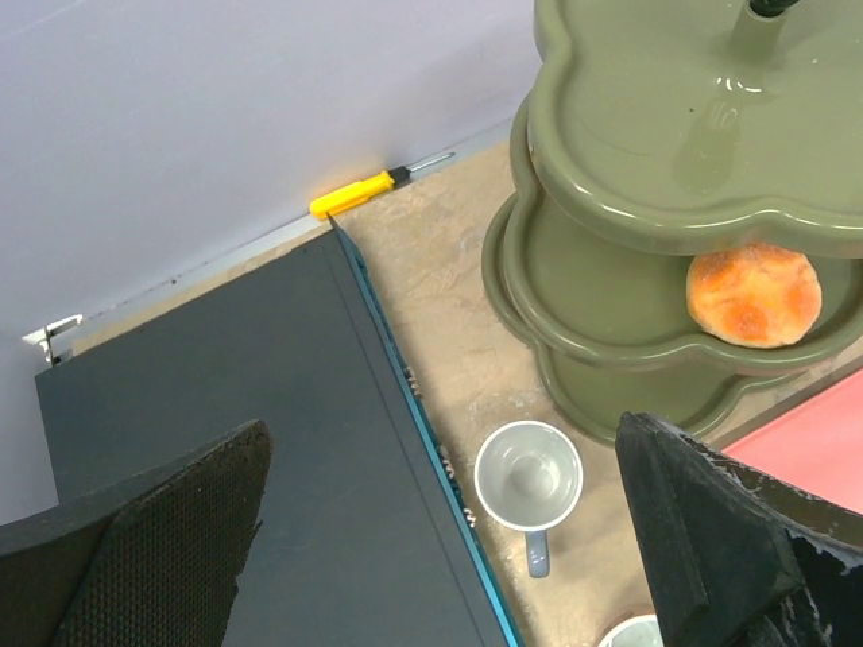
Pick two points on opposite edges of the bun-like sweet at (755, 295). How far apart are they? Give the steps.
Actual size ≈ 6.7 cm
Edges: (687, 295), (820, 295)
Apparent size = 820 - 687 = 133 px
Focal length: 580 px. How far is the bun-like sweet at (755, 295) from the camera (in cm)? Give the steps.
Depth = focal length · actual size / apparent size = 580 · 6.7 / 133 = 29.2 cm
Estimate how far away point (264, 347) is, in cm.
46.3
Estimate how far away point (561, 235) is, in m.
0.35
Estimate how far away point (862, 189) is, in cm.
22.1
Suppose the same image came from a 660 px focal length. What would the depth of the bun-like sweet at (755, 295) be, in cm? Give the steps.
Depth = focal length · actual size / apparent size = 660 · 6.7 / 133 = 33.2 cm
